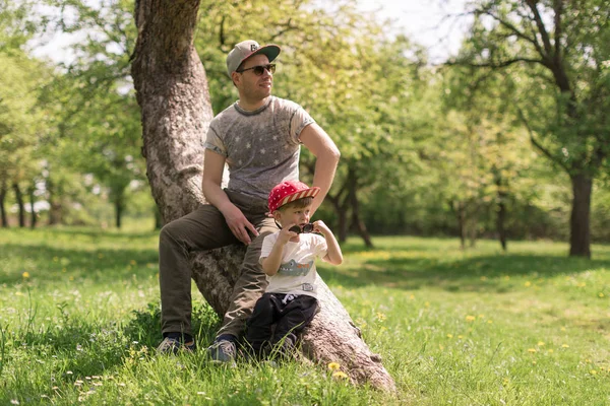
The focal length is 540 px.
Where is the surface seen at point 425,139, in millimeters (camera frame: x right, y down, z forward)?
(5602, -2955, 25094)

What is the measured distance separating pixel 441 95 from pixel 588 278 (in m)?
7.65

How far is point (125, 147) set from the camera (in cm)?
1808

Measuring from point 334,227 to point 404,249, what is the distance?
1375cm

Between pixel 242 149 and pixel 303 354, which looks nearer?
pixel 303 354

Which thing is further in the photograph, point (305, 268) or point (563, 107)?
point (563, 107)

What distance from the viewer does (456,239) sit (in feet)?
138

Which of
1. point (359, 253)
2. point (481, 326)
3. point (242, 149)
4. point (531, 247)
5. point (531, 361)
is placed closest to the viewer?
point (242, 149)

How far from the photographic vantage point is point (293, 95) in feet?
40.9

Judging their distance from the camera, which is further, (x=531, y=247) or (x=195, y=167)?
(x=531, y=247)

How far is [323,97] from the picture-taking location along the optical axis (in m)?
12.7

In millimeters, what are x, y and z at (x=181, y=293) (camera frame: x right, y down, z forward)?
(-950, 700, 4152)

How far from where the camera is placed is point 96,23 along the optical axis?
12438 millimetres

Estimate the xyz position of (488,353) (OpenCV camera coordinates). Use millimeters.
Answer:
(1943, 1599, 5715)

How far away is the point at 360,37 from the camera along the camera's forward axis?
1323 cm

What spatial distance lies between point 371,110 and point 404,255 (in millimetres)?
9582

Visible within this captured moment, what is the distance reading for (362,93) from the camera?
13812 mm

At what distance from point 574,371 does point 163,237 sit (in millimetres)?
4106

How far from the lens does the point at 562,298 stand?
35.9 feet

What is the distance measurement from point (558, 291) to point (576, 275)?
1535 millimetres

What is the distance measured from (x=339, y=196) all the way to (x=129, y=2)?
16.7 metres

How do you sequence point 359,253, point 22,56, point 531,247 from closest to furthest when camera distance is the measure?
point 22,56 → point 359,253 → point 531,247

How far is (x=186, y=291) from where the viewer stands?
4191mm
